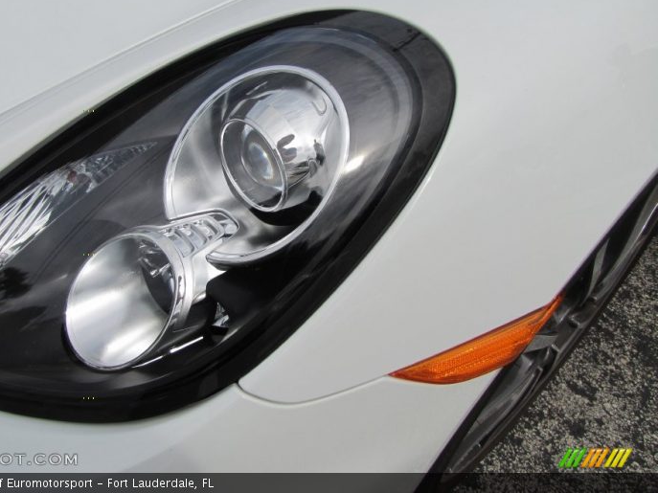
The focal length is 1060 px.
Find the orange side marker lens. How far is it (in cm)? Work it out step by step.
Pixel: (480, 351)
Endpoints: (392, 376), (560, 302)
Span in the image = √((560 - 392)² + (376 - 302)²) = 184 px
Physical span ≈ 15.0 cm
Distance from the camera = focal length · physical span / span in the image = 1060 · 15.0 / 184 = 86.4 cm
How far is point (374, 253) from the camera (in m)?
0.791
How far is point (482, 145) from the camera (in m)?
0.814
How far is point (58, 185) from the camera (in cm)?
84.9
